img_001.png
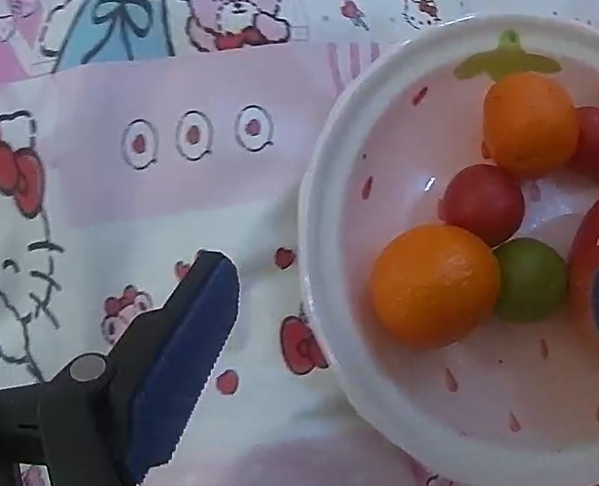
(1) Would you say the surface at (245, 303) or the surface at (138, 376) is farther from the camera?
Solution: the surface at (245, 303)
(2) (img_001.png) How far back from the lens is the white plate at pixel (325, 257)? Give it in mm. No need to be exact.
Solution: approximately 180 millimeters
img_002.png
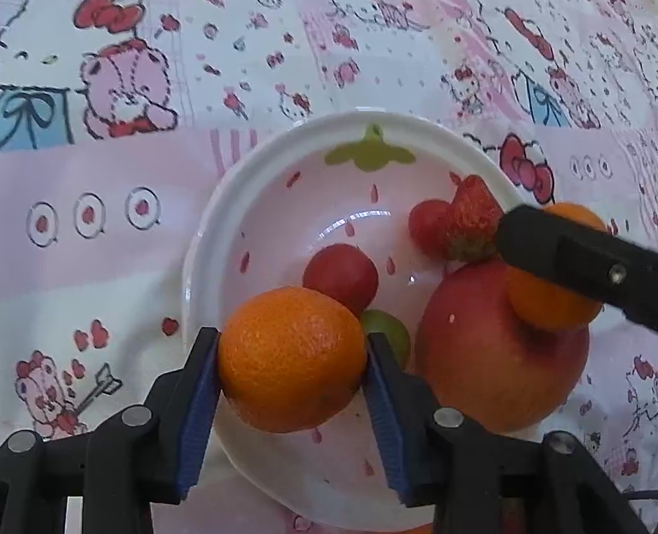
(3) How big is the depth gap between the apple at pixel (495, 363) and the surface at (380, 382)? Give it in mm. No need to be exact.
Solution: approximately 40 millimeters
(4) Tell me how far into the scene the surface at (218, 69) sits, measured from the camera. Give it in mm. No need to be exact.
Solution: approximately 176 millimeters
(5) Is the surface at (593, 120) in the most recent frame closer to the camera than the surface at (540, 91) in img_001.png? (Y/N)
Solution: N
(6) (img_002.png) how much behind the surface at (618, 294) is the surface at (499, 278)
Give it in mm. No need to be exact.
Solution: approximately 63 millimeters
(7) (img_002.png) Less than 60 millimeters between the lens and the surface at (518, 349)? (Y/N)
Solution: N
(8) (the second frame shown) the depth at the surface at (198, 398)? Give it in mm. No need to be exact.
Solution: approximately 85 millimeters
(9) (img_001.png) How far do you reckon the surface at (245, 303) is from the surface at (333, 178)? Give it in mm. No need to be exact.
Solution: approximately 56 millimeters
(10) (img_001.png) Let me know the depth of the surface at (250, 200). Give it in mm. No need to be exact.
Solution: approximately 193 millimeters
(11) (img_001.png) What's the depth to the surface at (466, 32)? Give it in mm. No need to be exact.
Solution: approximately 195 millimeters
